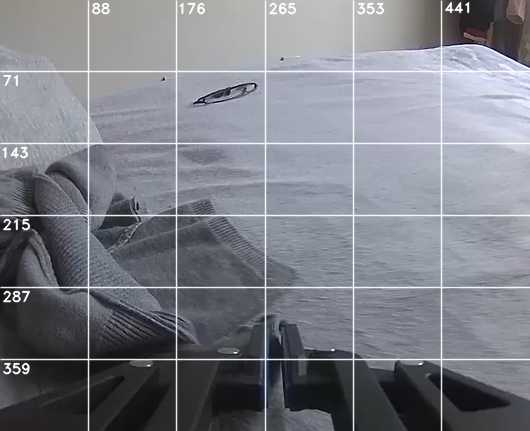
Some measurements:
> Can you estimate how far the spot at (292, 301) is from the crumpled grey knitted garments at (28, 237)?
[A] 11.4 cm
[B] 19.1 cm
B
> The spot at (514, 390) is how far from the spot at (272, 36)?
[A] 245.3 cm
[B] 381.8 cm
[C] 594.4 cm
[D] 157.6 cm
D
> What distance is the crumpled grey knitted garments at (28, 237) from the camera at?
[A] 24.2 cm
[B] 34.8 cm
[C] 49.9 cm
A
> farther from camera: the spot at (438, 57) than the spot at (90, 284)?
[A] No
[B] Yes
B
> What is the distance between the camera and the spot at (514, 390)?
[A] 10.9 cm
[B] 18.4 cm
B
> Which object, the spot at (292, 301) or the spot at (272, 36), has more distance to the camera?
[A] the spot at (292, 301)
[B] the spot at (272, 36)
B
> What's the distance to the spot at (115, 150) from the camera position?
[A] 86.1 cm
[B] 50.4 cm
B
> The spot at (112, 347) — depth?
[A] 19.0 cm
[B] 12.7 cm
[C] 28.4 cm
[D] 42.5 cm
A
